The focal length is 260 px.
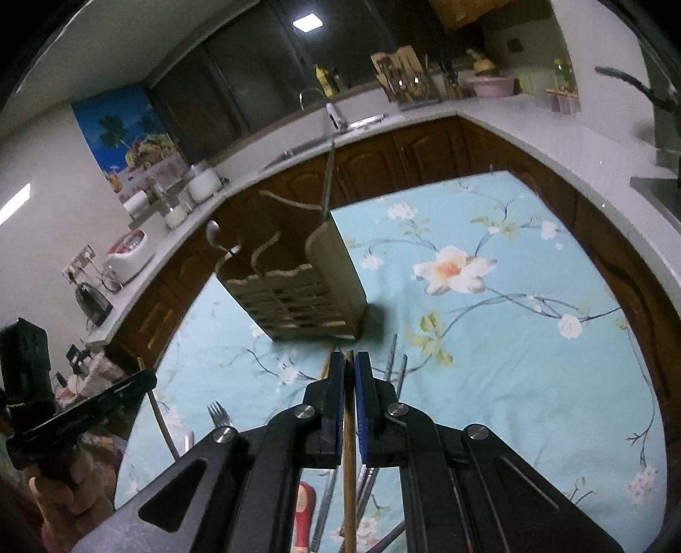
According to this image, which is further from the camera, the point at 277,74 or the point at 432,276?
the point at 277,74

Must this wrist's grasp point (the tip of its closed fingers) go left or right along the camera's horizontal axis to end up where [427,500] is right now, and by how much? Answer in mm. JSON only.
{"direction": "right", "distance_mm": 16}

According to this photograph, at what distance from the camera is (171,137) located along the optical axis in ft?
5.57

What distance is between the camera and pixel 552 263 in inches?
10.22

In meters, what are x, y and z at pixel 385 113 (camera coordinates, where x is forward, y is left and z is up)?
(1.419, -0.259, 1.169)

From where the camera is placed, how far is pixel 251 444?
0.07 metres

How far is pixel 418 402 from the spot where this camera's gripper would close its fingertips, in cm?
13.7

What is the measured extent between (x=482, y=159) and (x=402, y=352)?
3.328 ft

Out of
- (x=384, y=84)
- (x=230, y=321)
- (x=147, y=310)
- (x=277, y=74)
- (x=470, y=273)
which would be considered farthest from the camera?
(x=277, y=74)

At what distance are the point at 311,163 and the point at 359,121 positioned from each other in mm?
581

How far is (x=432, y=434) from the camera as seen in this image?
64mm

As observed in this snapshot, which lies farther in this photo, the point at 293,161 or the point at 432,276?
the point at 293,161

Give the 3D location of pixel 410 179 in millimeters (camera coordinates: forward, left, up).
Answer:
(1265, -340, 594)

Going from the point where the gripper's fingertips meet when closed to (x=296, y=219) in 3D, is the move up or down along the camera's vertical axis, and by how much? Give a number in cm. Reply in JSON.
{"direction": "up", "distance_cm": 12.0}

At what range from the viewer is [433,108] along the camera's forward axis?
1.11 m

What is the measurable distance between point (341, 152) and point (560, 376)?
1.33m

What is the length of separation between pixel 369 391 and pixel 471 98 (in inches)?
67.21

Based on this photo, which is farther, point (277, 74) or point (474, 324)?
point (277, 74)

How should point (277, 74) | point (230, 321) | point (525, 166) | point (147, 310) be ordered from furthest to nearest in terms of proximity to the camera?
point (277, 74)
point (147, 310)
point (525, 166)
point (230, 321)

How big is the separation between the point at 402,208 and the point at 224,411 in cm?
46.5

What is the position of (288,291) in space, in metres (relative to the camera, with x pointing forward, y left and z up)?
(0.283, 0.062, 0.001)

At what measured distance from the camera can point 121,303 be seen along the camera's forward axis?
86.9 centimetres

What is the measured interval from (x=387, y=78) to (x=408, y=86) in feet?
0.44

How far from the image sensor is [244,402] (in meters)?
0.31

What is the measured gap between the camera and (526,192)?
37.8 centimetres

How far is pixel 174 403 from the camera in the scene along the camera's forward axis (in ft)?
1.16

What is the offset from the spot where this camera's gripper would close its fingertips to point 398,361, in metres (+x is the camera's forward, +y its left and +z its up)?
(0.140, -0.055, -0.038)
